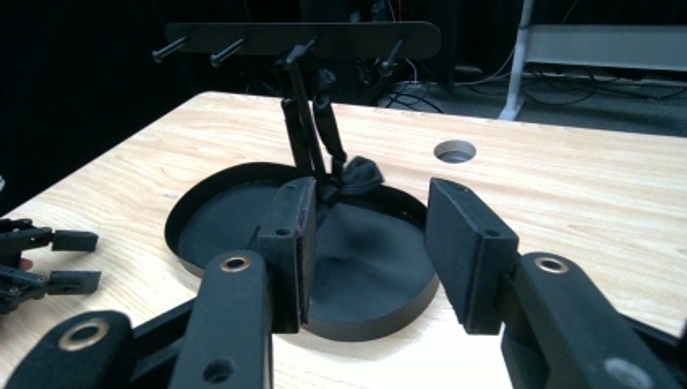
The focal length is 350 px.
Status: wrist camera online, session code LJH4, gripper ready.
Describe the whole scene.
Two dark gripper fingers reach over a light wooden table. Between and beyond them is a black tray with a raised rim, with a dark upright holding a bar with pegs above it. The background is mostly dark, with some cables and a pale panel on the right.
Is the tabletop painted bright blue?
No, it's light wood.
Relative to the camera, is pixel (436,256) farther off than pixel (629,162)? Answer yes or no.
No
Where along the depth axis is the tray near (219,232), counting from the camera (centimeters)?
38.9
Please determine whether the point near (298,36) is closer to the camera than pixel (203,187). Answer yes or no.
Yes
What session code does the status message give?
The session code is LJH4.
